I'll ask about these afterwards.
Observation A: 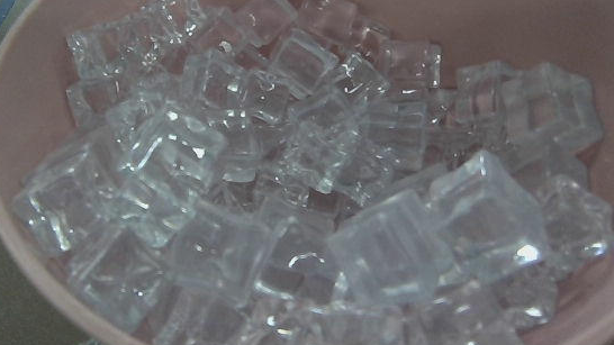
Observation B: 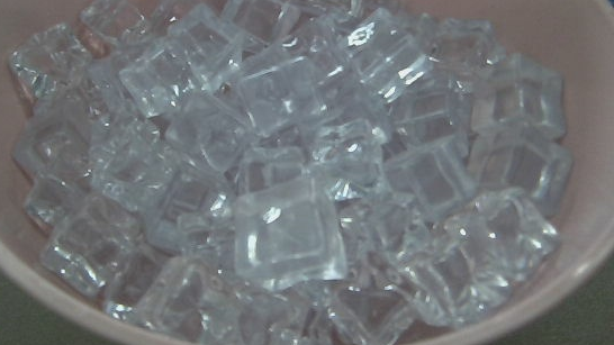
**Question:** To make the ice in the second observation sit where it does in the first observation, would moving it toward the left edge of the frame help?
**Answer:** no

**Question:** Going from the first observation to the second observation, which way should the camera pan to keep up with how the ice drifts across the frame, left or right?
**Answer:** left

